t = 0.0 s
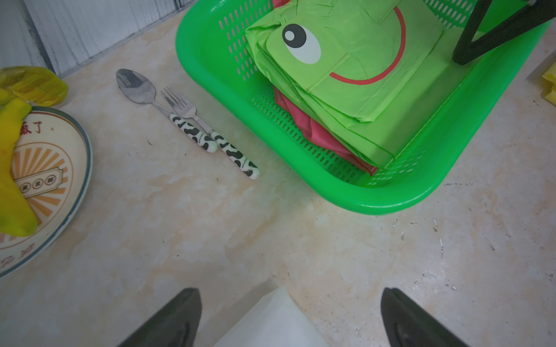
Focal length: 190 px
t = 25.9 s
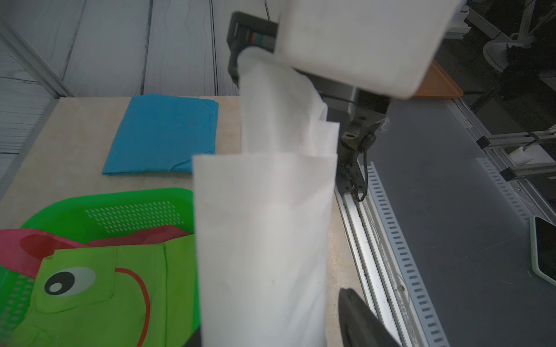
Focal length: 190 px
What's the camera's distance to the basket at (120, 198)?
about 0.311 meters
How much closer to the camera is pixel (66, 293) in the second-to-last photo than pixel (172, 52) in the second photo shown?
0.334 meters
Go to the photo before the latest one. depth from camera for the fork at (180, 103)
about 0.265 meters
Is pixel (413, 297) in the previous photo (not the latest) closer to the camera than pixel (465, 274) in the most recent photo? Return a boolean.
true
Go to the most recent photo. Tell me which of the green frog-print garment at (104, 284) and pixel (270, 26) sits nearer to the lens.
pixel (270, 26)
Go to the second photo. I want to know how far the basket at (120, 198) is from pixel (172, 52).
about 0.423 meters
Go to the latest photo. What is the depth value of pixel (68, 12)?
about 0.453 meters
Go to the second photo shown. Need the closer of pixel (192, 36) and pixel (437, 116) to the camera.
pixel (192, 36)
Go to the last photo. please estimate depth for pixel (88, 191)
about 0.412 meters
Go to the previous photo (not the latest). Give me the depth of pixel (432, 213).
about 0.221 meters
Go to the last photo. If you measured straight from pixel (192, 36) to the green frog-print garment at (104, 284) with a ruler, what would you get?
about 0.562 meters
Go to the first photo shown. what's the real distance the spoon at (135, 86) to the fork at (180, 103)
about 0.063 meters
